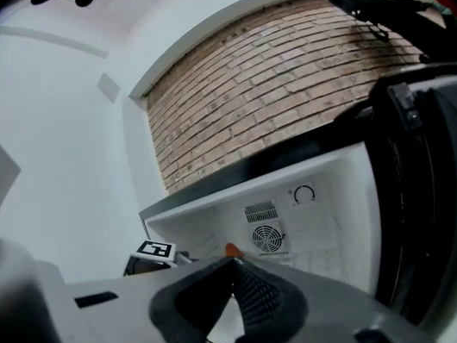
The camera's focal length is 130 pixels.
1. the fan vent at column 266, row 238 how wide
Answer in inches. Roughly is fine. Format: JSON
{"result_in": 3}
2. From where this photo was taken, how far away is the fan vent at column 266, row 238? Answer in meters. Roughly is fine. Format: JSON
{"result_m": 0.33}
